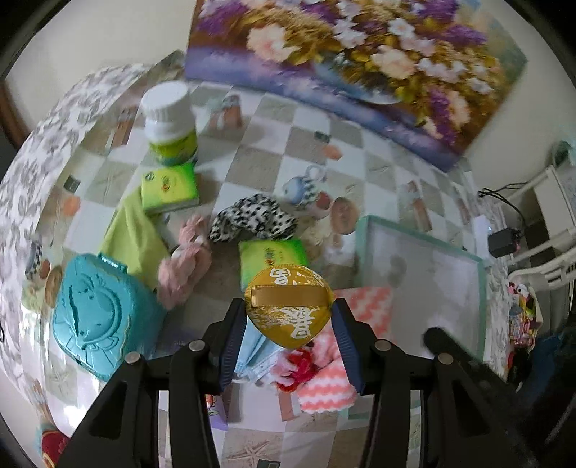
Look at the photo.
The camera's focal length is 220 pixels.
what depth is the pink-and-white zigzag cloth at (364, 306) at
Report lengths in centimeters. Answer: around 18.8 centimeters
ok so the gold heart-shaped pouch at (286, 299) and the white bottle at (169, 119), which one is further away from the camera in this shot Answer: the white bottle
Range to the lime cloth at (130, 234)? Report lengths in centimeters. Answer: around 18.5 centimeters
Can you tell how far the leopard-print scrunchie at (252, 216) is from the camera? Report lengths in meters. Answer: around 0.184 meters
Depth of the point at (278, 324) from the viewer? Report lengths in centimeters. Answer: around 11.8 centimeters
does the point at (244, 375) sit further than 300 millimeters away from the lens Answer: no
